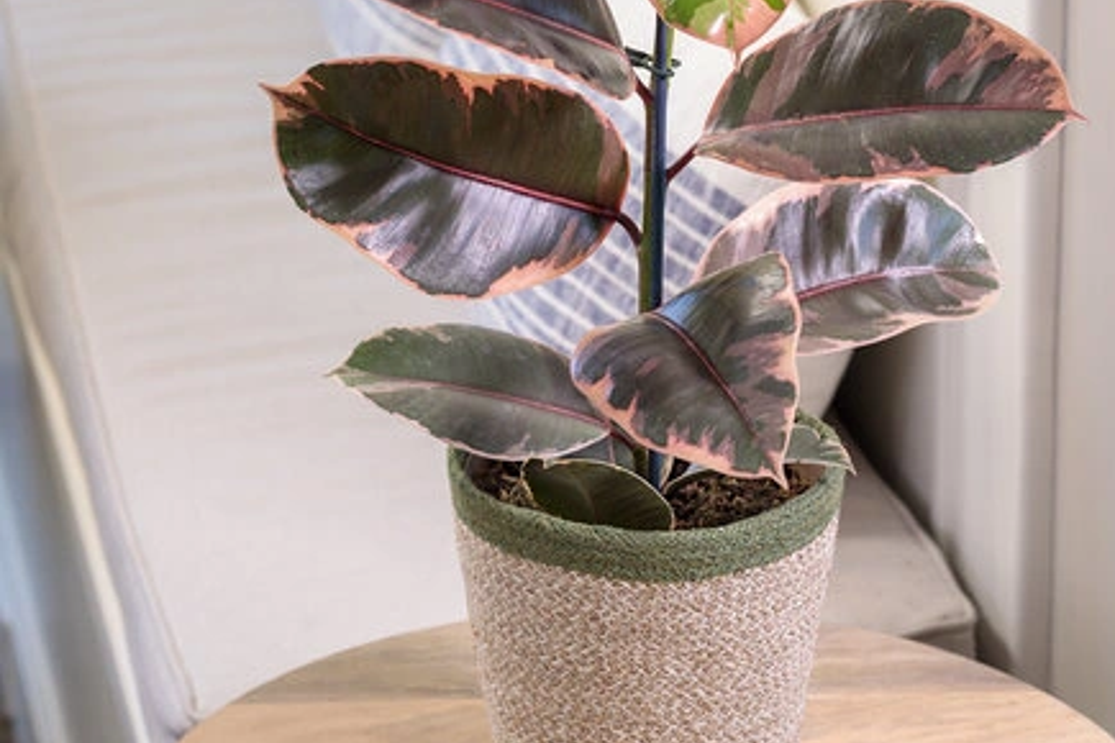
The distance between the lens and the potted plant at 688,388 is 1.29 m.
As the crow flies, the woven basket planter at 647,664 to the potted plant at 688,388 is 0.14 m.
The woven basket planter sits 1.37 m from the camera.
